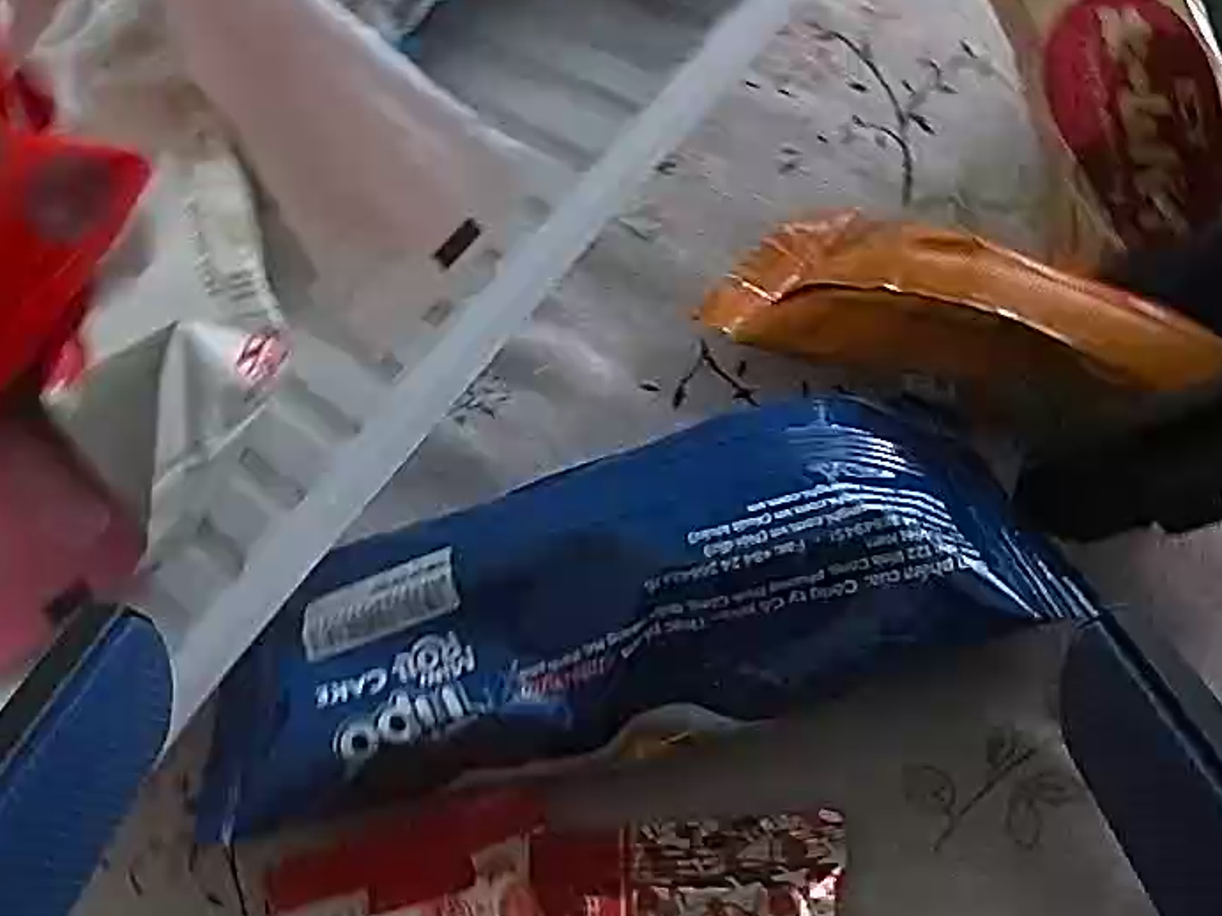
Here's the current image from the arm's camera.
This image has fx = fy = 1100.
In the frame, the orange packet at <839, 287> relative to the tray at <582, 64> is on the right.
The vertical direction in the picture that takes the orange packet at <839, 287> to the blue roll-cake packet at <750, 559> is down.
For the tray at <582, 64> versus the blue roll-cake packet at <750, 559> in the camera frame, the vertical direction is up.
Compared with the tray at <582, 64>, the blue roll-cake packet at <750, 559> is, in distance from the camera, closer.
